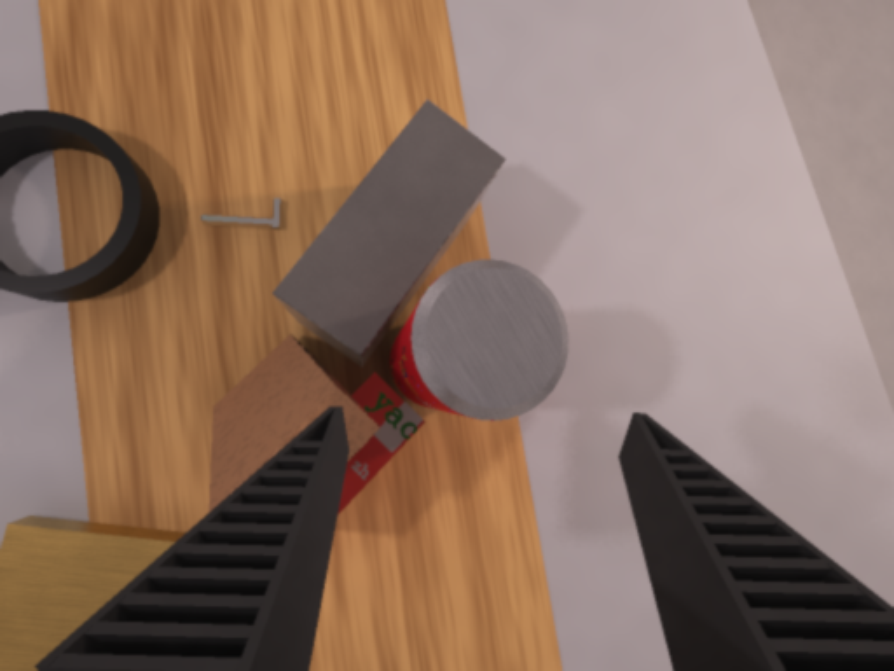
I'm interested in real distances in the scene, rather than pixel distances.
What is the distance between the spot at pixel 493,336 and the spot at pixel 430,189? About 9 cm.
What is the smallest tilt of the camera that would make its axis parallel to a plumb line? About 12 degrees.
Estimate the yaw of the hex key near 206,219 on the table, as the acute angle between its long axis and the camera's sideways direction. About 0 degrees.
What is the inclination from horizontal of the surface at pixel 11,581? About 0 degrees.
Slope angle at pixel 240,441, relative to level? About 69 degrees.
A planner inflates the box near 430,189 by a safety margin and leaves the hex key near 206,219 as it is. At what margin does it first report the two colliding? About 4 cm.
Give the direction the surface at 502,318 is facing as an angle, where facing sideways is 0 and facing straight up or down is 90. About 90 degrees.
